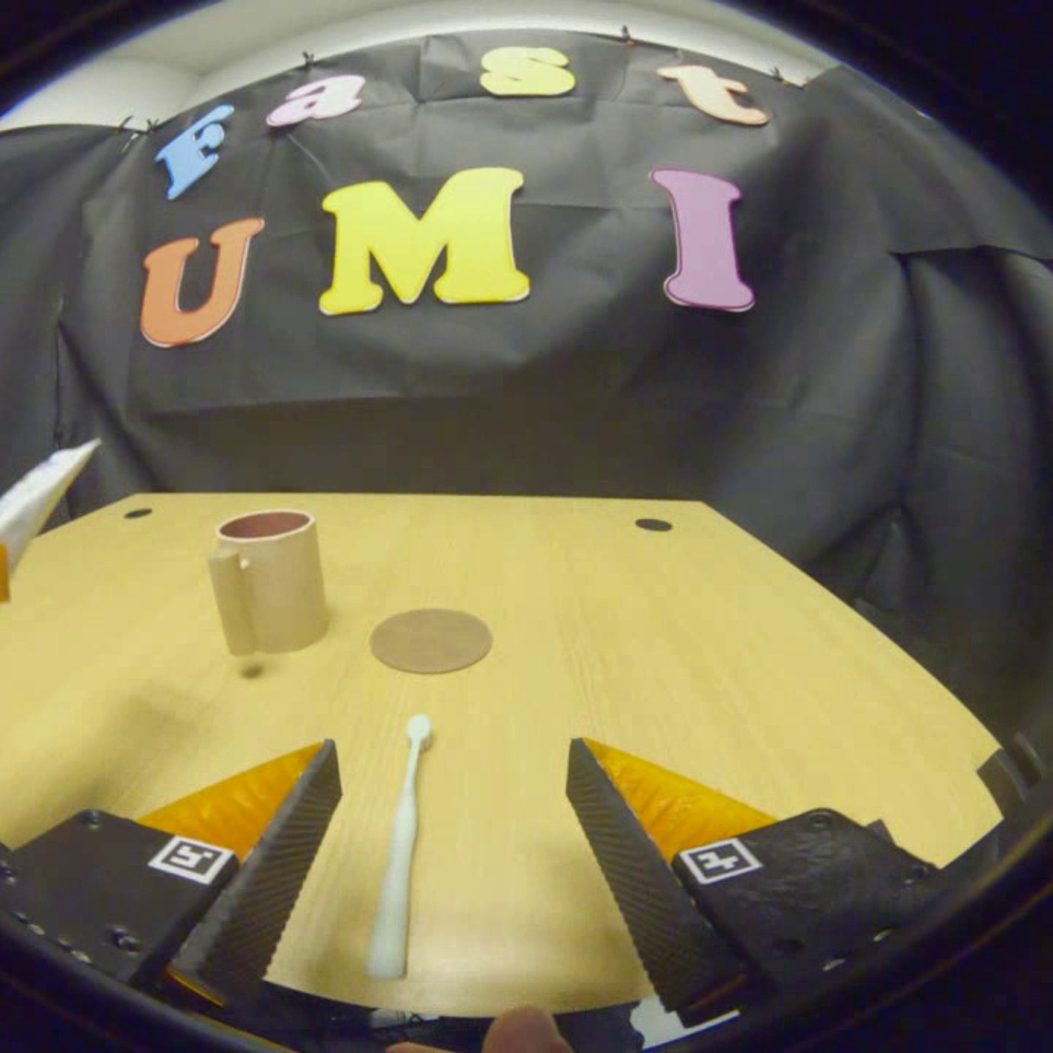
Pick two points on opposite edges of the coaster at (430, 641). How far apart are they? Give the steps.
Physical span ≈ 9.1 cm
Edges: (370, 642), (492, 642)
Apparent span = 492 − 370 = 122 px
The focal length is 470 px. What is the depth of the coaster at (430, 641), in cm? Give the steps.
Depth = focal length × physical span / apparent span = 470 × 9.1 / 122 = 35.1 cm
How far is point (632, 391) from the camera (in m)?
0.66
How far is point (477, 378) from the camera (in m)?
0.69
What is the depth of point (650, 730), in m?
0.23
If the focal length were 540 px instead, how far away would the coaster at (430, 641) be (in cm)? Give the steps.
Depth = focal length × physical span / apparent span = 540 × 9.1 / 122 = 40.3 cm
